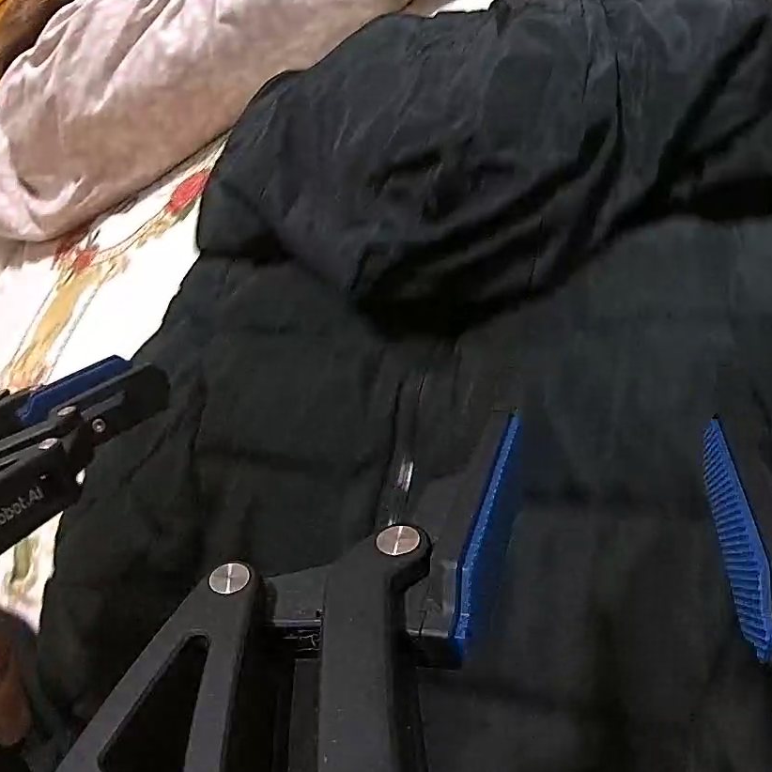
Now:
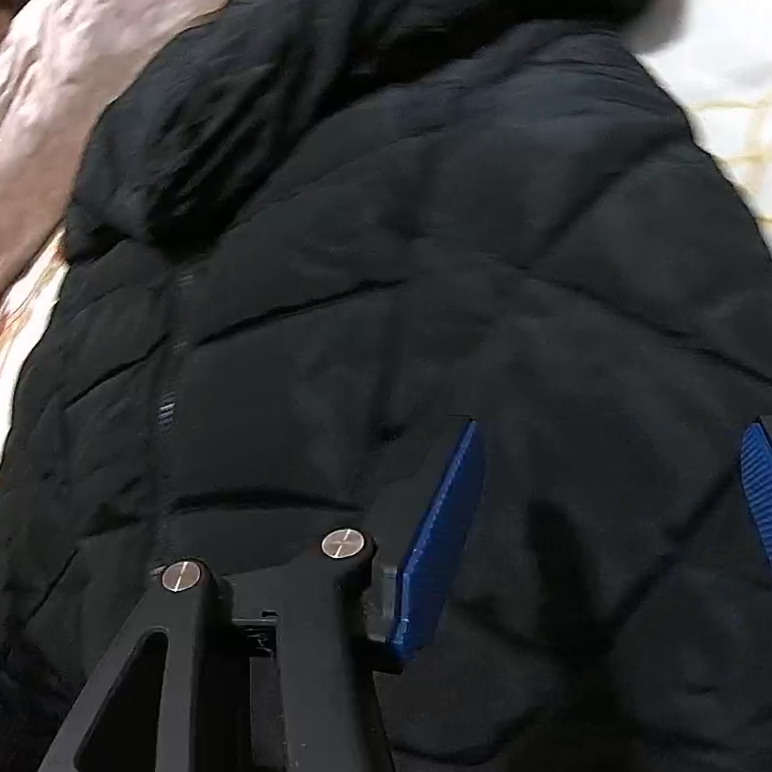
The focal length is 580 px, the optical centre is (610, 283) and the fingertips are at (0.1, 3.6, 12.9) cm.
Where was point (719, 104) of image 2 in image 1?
out of view
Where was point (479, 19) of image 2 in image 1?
out of view
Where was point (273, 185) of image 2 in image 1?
[551, 306]
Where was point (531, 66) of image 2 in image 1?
out of view
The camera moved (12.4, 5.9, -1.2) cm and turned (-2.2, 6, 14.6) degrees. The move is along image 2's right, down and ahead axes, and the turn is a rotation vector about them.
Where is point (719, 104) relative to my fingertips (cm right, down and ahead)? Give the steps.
Match in image 1: out of view, so can't triangulate
Estimated depth ≈ 24.4 cm
Right of the camera ≈ 4.8 cm
Down from the camera ≈ -7.9 cm
From the fingertips = (right, down, depth) - fingertips = (4.8, -7.9, 24.4) - (0.1, 3.6, 12.9) = (4.7, -11.5, 11.5) cm
Between the fingers? no
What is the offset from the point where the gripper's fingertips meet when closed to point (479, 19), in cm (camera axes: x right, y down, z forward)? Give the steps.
Match in image 1: out of view, so can't triangulate
Estimated depth ≈ 26.3 cm
Right of the camera ≈ -6.6 cm
Down from the camera ≈ -13.2 cm
From the fingertips = (right, down, depth) - fingertips = (-6.6, -13.2, 26.3) - (0.1, 3.6, 12.9) = (-6.7, -16.8, 13.4) cm
Between the fingers? no
